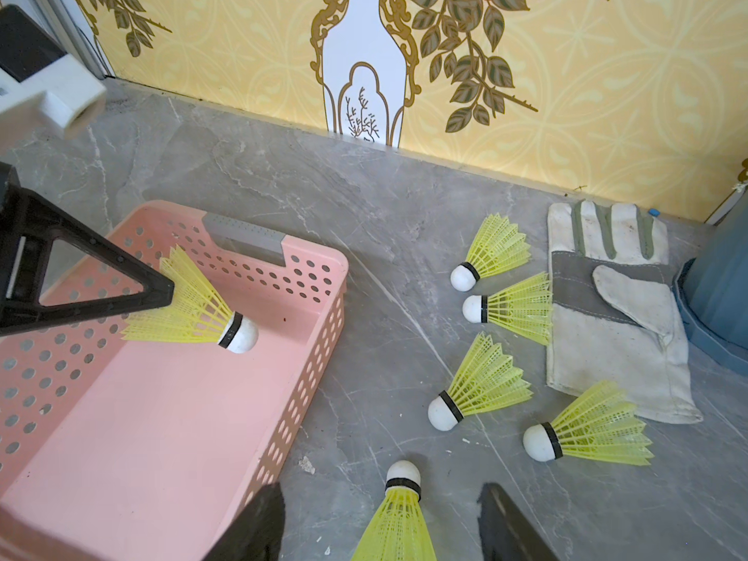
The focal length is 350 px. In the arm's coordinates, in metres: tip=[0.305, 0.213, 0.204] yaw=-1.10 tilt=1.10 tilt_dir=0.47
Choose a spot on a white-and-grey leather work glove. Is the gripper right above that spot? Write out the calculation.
White-and-grey leather work glove: at (619, 323)
Spot straight below the gripper: (374, 549)
Gap right in the picture ~ 0.251 m
Gap up in the picture ~ 0.184 m
Picture right, in the arm's axes = (cos(yaw), sin(yaw)) = (cos(-1.10), sin(-1.10)) = (0.454, -0.891)
Picture up, in the arm's axes = (-sin(yaw), cos(yaw)) = (0.891, 0.454)
Move = gap right * picture right + gap up * picture up = 0.251 * (0.454, -0.891) + 0.184 * (0.891, 0.454) = (0.278, -0.140) m
New position = tip + move = (0.305, 0.213) + (0.278, -0.140) = (0.583, 0.073) m
Length of the move = sqrt(0.278**2 + (-0.140)**2) = 0.311 m
Lined up (within 0.02 m)? 0.311 >= 0.02, so no
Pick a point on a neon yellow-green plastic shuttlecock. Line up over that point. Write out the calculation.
Neon yellow-green plastic shuttlecock: at (199, 313)
Spot straight below the gripper: (374, 549)
Gap right in the picture ~ -0.123 m
Gap up in the picture ~ 0.122 m
Picture right, in the arm's axes = (cos(yaw), sin(yaw)) = (cos(-1.10), sin(-1.10)) = (0.454, -0.891)
Picture up, in the arm's axes = (-sin(yaw), cos(yaw)) = (0.891, 0.454)
Move = gap right * picture right + gap up * picture up = -0.123 * (0.454, -0.891) + 0.122 * (0.891, 0.454) = (0.053, 0.165) m
New position = tip + move = (0.305, 0.213) + (0.053, 0.165) = (0.358, 0.378) m
Length of the move = sqrt(0.053**2 + 0.165**2) = 0.173 m
Lined up to begin with (within 0.02 m)? 0.173 >= 0.02, so no
